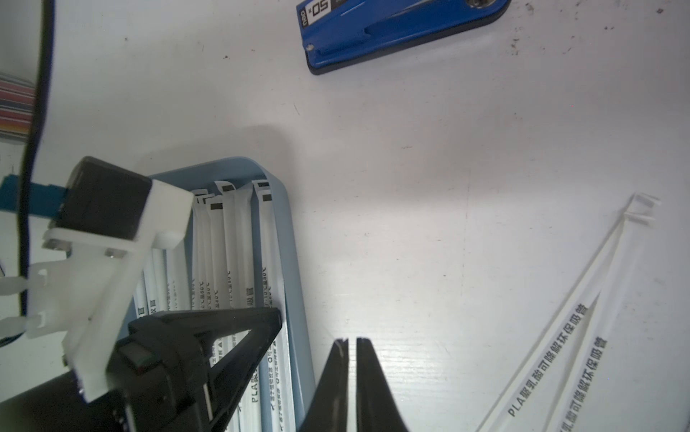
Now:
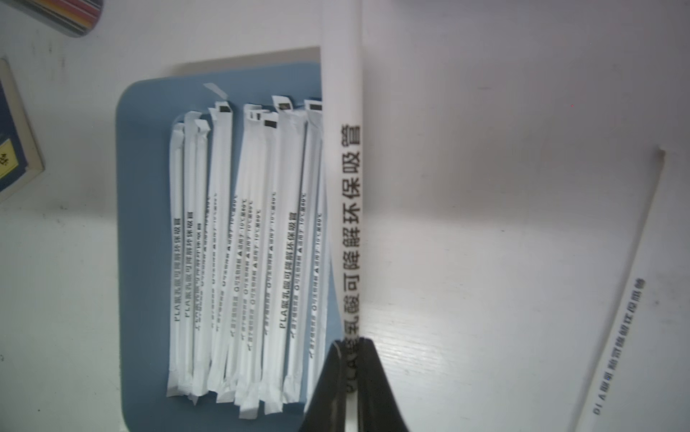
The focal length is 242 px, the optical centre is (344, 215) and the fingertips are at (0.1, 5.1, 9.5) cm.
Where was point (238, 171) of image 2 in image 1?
[192, 255]
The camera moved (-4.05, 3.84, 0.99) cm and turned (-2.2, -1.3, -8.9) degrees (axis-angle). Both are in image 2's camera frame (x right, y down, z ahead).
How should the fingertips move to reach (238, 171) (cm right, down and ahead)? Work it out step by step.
Same point in image 1: (192, 255)
Lens distortion: small, but non-square pixels can throw off triangulation
Estimated depth: about 20.4 cm
Right of the camera: about -8.9 cm
Down from the camera: about -3.4 cm
Offset = (right, down, depth) - fingertips = (-8.9, -3.4, 20.4) - (0.1, 5.1, 9.5) = (-9.0, -8.5, 10.9) cm
Between the fingers? no
